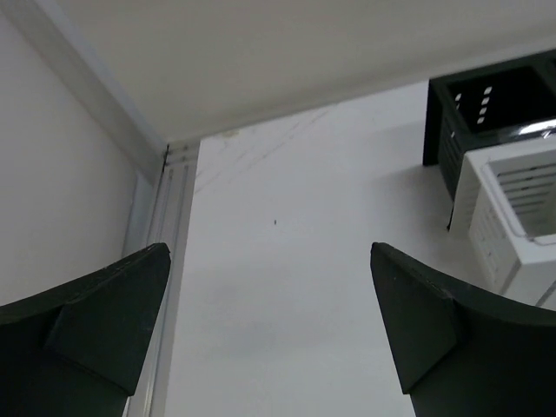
Q: depth from camera for the white container at (505, 206)
Give it in cm.
A: approximately 24.1 centimeters
Q: How far away does the black container at (487, 106) sit from the point where this was shot in cm?
A: approximately 34.8 centimeters
Q: Is the white container at (505, 206) left or right of the gripper, and by how much in cm?
A: right by 16.7 centimeters
Q: What lateral offset separates the black container at (487, 106) from the gripper's fingertips in cm?
A: right by 22.1 centimeters
